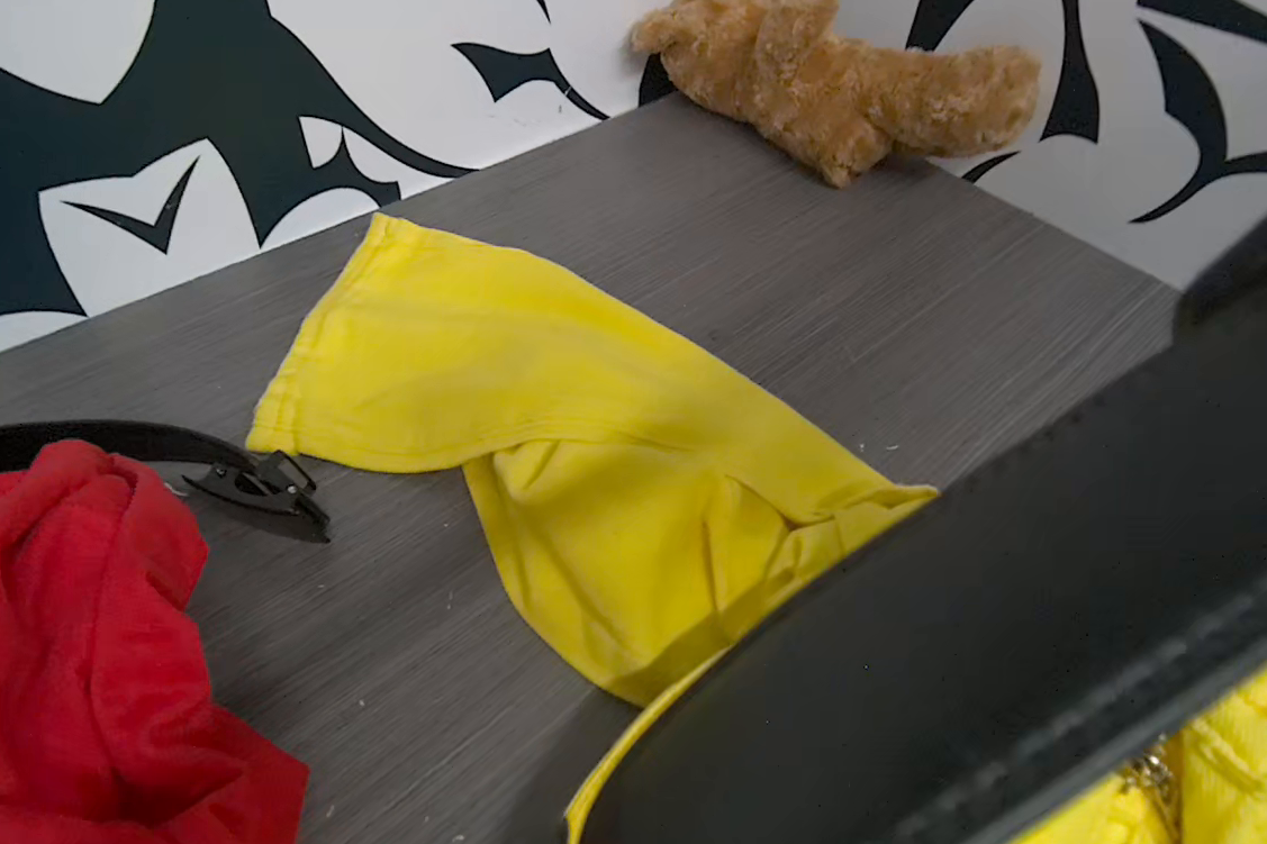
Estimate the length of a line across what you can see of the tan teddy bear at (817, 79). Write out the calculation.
Real size ≈ 30.9 cm
Edges: (642, 18), (1004, 144)
Size in pixels = sqrt((1004 - 642)^2 + (144 - 18)^2) = 383 px
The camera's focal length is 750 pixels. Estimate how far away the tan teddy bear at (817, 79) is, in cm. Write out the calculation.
Depth = focal length * real size / size in pixels = 750 * 30.9 / 383 = 60.5 cm
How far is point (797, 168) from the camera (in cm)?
64.4
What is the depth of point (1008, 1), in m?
0.596
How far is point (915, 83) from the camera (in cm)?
54.3
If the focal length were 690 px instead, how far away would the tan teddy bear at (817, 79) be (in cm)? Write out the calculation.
Depth = focal length * real size / size in pixels = 690 * 30.9 / 383 = 55.7 cm
